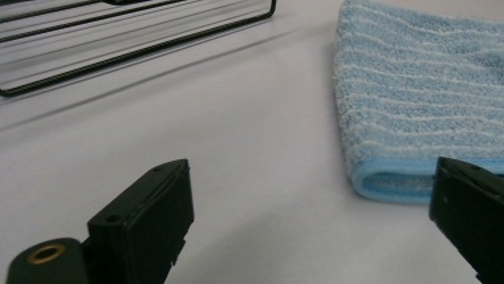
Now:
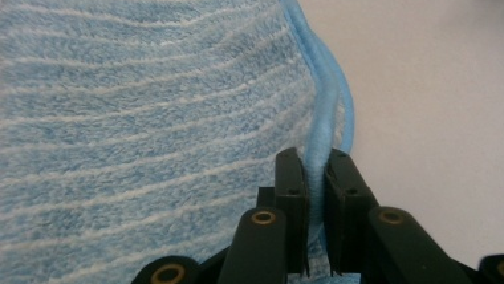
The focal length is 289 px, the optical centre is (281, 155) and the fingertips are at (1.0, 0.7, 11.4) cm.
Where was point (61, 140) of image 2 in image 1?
[374, 81]
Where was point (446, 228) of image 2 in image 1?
out of view
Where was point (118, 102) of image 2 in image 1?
[403, 69]
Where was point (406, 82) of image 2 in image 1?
out of view
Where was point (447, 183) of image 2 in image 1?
out of view
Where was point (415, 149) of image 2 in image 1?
out of view
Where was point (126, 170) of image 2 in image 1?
[415, 105]
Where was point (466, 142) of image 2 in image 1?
out of view
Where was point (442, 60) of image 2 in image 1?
out of view
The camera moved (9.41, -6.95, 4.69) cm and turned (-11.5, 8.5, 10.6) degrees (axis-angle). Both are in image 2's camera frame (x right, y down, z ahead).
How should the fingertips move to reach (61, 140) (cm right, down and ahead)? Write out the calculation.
In image 1: (374, 81)
Lens distortion: small
Corrected for the turn = (374, 81) rotated by (11.5, -8.5, -10.6) degrees = (313, 6)
Parallax in x = 313 − 61 = 252 px
Pixels from centre = 313 − 281 = 32 px
Depth = (focal length × move right − pixels from centre × move ahead) ÷ parallax = (289 × 9.41 − 32 × 4.69) ÷ 252 = (2719.49 − 150.08) ÷ 252 = 2569.41 ÷ 252 = 10.2 cm
Right of the camera = (x − centre x) × depth ÷ focal length = (61 − 281) × 10.2 ÷ 289 = -7.8 cm
Down from the camera = (y − centre y) × depth ÷ focal length = (140 − 155) × 10.2 ÷ 289 = -0.5 cm
From the fingertips = (right, down, depth) − fingertips = (-7.8, -0.5, 10.2) − (1.0, 0.7, 11.4) = (-8.8, -1.2, -1.2) cm
Is that point where the fingertips would close? no
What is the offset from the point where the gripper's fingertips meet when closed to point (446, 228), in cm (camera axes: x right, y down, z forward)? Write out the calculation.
In image 1: out of view, so can't triangulate
Estimated depth ≈ 15.0 cm
Right of the camera = (x − centre x) × depth ÷ focal length = (446 − 281) × 15.0 ÷ 289 = 8.6 cm
Down from the camera = (y − centre y) × depth ÷ focal length = (228 − 155) × 15.0 ÷ 289 = 3.8 cm
From the fingertips = (right, down, depth) − fingertips = (8.6, 3.8, 15.0) − (1.0, 0.7, 11.4) = (7.6, 3.1, 3.6) cm
Is that point where the fingertips would close? no
